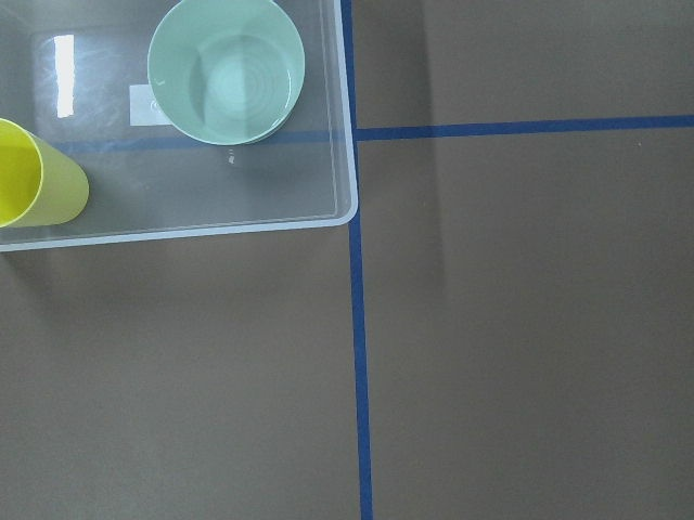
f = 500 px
pixel [648, 456] range from camera ... 423 mm
the bowl depth ... 427 mm
the cup camera distance ... 421 mm
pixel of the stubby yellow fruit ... not in this picture
